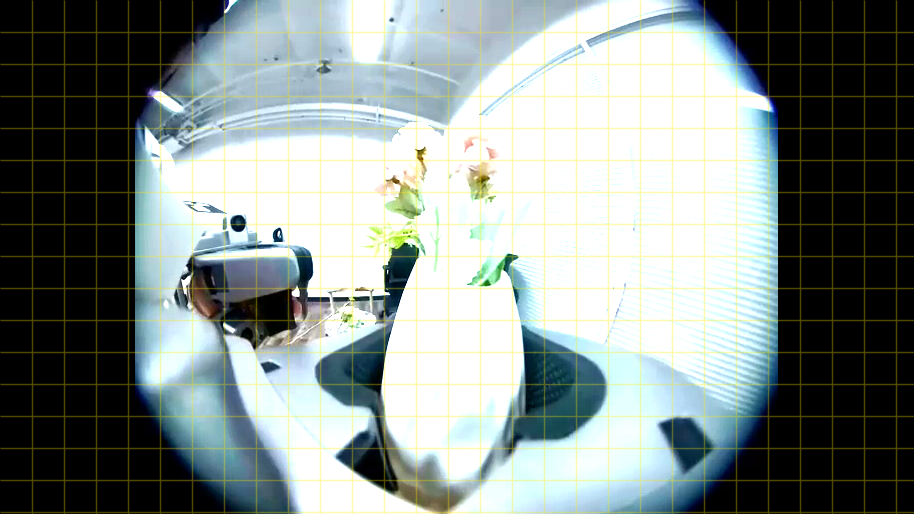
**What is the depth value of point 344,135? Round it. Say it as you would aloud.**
One hundred sixty-eight centimetres.

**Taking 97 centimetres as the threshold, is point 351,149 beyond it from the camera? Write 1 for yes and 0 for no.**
1

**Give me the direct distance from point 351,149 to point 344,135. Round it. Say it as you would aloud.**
Thirty centimetres.

